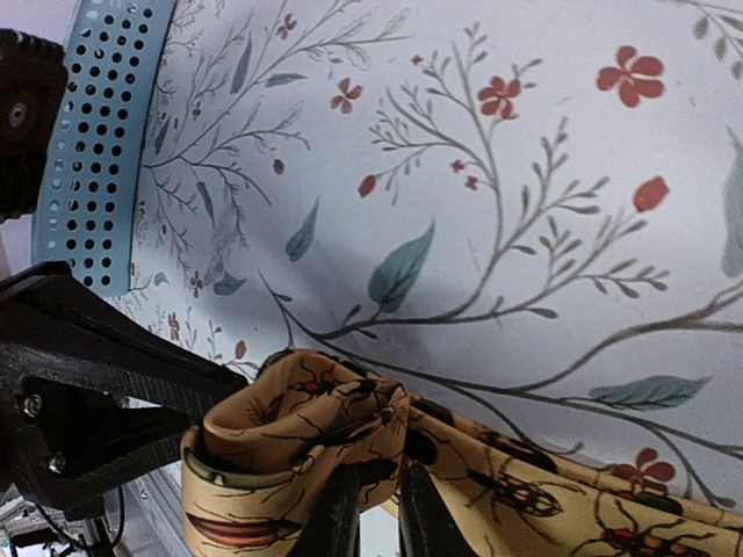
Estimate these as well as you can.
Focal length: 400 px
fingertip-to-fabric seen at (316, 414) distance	3 cm
